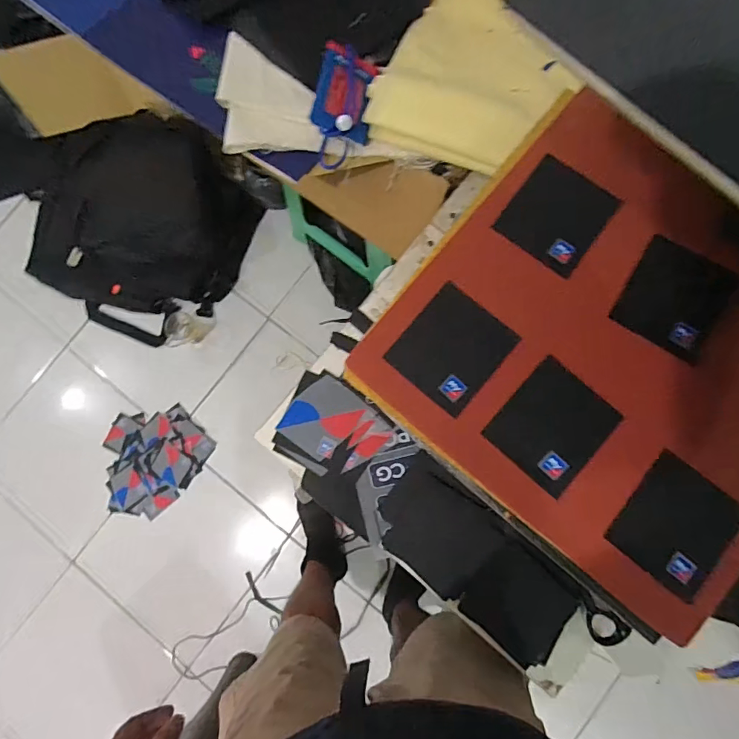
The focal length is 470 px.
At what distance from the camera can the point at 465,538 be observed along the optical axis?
1.815 feet

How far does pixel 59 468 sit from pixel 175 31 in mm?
1237

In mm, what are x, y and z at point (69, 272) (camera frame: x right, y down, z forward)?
(-809, -262, 1256)

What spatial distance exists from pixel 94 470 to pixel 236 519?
1.273 feet

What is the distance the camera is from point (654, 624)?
404 mm

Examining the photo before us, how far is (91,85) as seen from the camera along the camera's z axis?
3.840 ft

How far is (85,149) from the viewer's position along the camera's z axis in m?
1.22

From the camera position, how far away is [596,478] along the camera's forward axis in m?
0.42

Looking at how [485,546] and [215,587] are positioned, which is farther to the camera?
[215,587]

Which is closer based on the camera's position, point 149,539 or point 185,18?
point 149,539

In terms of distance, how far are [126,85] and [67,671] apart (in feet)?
4.93

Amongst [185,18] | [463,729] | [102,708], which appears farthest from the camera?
[185,18]

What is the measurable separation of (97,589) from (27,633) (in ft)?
0.73

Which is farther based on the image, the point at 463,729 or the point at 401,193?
the point at 401,193

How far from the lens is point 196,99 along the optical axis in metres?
1.34

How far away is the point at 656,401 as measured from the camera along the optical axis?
0.43 metres

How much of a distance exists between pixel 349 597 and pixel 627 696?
2.400 feet

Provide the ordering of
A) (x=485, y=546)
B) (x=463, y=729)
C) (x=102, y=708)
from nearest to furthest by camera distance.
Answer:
(x=463, y=729)
(x=485, y=546)
(x=102, y=708)

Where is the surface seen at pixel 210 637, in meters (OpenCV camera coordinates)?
(-0.393, 0.660, 1.147)

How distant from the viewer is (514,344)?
449mm

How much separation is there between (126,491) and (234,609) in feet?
1.33

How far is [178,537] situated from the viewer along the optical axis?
3.903 feet

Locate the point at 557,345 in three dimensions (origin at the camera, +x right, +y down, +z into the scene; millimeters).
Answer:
(179, -23, 445)
